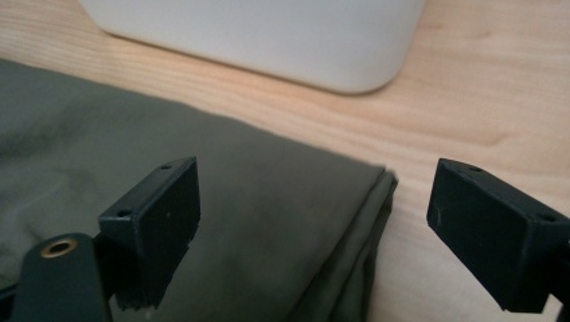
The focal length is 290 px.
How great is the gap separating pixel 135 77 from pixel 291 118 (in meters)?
0.125

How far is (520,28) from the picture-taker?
213mm

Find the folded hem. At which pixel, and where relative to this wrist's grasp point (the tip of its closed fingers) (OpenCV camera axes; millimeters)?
(377, 195), offset (34, 9, 22)

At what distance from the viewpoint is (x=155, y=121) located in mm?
173

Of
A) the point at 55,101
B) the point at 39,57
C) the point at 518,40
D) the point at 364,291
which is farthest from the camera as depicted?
the point at 39,57

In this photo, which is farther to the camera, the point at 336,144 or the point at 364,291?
the point at 336,144

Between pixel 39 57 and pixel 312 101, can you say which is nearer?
pixel 312 101

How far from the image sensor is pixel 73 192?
5.79 inches

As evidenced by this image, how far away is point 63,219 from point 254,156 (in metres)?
0.095

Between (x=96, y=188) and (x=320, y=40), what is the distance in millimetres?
140

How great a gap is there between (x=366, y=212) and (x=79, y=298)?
109 mm

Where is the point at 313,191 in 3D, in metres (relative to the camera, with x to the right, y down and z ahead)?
(0.014, 0.014, 0.138)

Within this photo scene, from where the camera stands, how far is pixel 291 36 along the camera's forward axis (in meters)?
0.162

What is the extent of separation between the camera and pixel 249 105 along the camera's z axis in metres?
0.189

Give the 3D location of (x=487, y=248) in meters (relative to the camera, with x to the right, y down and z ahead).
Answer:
(0.050, 0.022, 0.072)

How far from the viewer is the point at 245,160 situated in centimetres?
15.3

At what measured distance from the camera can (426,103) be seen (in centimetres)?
17.8

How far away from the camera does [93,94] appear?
18.0cm
